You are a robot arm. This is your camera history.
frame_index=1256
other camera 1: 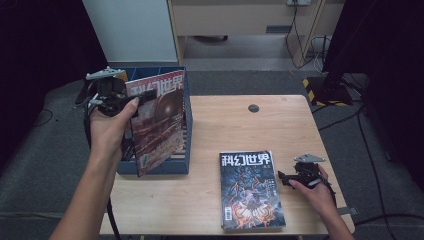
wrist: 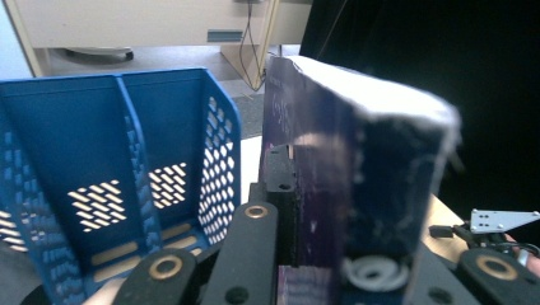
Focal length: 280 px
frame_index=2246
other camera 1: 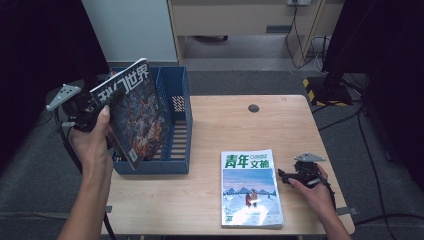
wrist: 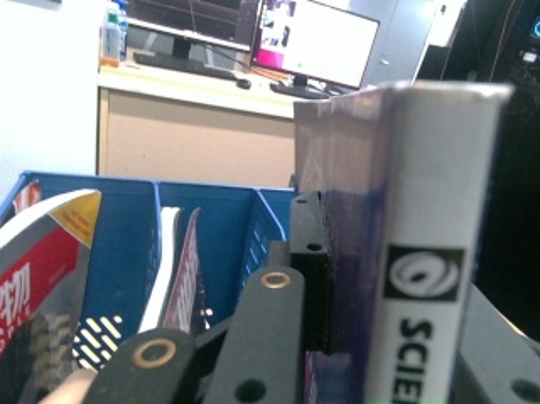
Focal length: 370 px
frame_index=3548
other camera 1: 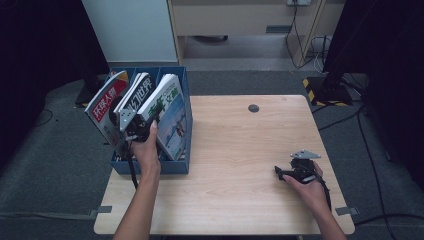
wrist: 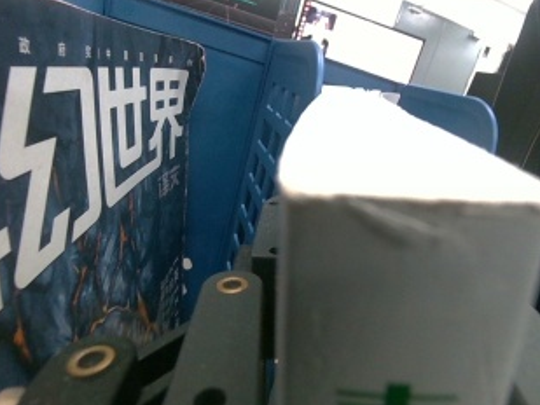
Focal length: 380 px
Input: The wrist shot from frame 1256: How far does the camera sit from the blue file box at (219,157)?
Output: 30.4cm
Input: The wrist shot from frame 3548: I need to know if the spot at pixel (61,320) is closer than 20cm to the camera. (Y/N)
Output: Y
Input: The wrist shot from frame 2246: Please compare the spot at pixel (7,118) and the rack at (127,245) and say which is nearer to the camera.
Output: the rack at (127,245)
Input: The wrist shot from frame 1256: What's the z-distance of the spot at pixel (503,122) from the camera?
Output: 108.0cm
